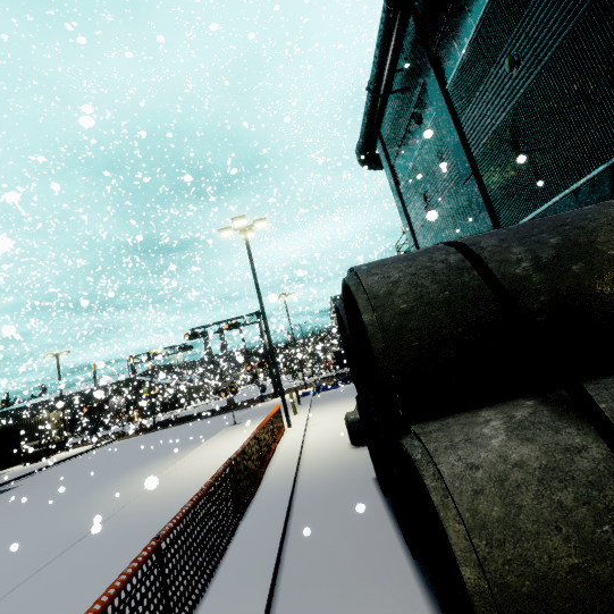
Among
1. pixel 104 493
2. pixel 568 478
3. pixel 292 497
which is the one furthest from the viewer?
pixel 104 493

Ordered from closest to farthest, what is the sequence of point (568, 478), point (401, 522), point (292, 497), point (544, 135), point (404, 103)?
1. point (568, 478)
2. point (401, 522)
3. point (292, 497)
4. point (544, 135)
5. point (404, 103)

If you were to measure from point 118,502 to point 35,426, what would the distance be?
34.2 m

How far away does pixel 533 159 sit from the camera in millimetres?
9729

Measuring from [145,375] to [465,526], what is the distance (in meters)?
82.3

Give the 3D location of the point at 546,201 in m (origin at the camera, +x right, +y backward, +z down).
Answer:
(6.47, -9.75, -2.89)

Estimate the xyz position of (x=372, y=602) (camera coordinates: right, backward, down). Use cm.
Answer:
(73, -429, 328)

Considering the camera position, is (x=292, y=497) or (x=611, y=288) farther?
(x=292, y=497)

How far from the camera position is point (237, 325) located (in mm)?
38369

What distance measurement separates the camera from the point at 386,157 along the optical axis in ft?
69.4

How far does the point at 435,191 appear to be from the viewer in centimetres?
1633

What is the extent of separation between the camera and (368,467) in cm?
899

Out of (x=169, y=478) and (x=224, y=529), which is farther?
(x=169, y=478)

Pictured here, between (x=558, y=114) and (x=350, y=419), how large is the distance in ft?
31.6

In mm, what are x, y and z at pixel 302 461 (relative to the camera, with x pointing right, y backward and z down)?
(-148, -11031, 4507)

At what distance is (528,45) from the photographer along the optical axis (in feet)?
28.7

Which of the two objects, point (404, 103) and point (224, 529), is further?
point (404, 103)

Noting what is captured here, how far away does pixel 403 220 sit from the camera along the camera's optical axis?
2116 cm

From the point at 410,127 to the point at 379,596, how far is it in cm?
1827

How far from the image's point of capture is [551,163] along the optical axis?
362 inches

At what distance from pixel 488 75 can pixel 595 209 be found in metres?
8.93

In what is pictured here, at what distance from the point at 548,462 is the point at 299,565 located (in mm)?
4251

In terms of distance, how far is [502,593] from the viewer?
223 centimetres
